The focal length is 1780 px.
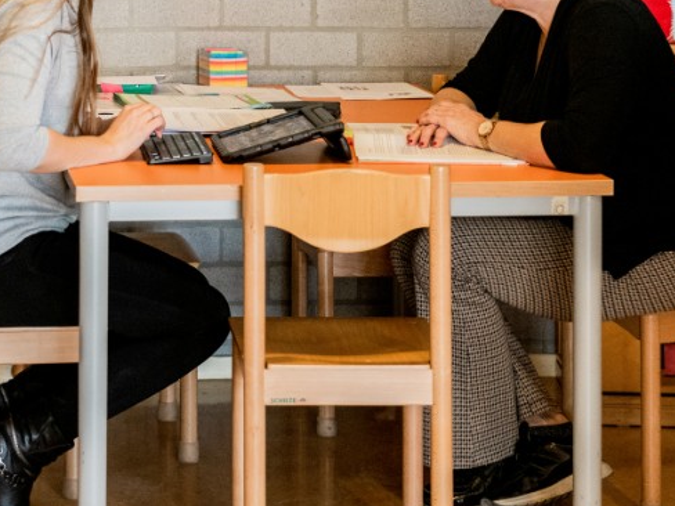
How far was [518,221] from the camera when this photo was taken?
11.8 ft

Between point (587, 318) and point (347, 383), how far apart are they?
0.48 metres

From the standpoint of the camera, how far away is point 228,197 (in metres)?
3.08

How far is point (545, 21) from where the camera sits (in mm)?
3760

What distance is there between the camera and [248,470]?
314 cm

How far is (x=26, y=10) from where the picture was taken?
3266 mm

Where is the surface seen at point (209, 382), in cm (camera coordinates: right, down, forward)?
(-35, 35, 490)

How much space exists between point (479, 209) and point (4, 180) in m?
0.90

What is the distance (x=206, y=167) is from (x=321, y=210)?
0.32 metres

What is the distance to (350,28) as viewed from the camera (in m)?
4.74

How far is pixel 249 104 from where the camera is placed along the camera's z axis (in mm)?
4013

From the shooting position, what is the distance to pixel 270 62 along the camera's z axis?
15.6 feet

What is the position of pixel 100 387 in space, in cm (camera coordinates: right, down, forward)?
(-43, 24, 321)

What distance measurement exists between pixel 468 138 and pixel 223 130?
49 cm

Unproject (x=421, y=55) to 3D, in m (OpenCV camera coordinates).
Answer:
(0.22, -0.53, 4.77)

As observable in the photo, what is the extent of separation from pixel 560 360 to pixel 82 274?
1.60m

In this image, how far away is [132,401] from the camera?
3414mm

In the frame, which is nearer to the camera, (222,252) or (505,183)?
(505,183)

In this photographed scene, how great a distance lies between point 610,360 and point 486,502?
3.02ft

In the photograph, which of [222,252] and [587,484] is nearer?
[587,484]
